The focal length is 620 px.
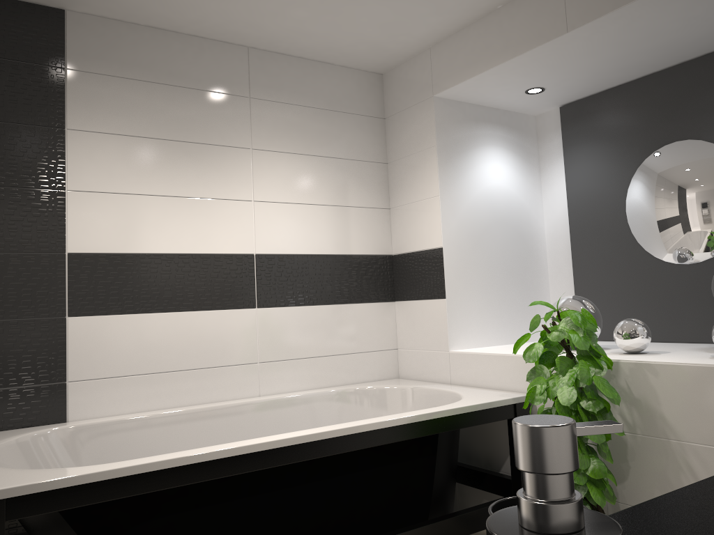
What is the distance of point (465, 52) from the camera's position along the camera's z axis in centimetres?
321

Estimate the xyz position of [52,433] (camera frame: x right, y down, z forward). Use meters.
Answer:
(-1.24, 0.76, 2.52)

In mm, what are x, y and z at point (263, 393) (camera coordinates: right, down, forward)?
(-479, 751, 3160)

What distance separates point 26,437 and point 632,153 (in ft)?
10.4

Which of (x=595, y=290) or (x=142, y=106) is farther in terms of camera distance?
(x=595, y=290)

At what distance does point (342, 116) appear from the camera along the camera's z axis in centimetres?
362

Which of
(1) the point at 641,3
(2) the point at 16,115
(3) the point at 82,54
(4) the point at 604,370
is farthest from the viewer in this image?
(3) the point at 82,54

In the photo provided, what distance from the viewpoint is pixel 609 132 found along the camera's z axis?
11.2 feet

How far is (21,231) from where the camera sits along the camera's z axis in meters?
2.63

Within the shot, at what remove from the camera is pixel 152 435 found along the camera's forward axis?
2.74 meters

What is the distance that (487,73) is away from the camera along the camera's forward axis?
312 cm

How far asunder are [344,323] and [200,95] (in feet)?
4.74

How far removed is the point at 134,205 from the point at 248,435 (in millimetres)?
1225

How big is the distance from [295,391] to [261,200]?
1025mm

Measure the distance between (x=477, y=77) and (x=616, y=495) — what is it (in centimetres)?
203

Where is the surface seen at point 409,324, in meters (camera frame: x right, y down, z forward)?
(0.30, 0.44, 3.56)

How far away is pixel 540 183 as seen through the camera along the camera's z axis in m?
3.84

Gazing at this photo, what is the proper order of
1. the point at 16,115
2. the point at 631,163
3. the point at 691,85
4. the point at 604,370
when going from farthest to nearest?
the point at 631,163 → the point at 691,85 → the point at 16,115 → the point at 604,370

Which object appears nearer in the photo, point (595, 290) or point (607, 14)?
point (607, 14)

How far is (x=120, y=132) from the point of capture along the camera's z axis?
2903 mm

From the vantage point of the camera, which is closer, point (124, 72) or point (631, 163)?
point (124, 72)

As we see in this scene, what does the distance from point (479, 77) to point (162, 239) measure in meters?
1.78

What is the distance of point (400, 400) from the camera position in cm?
328
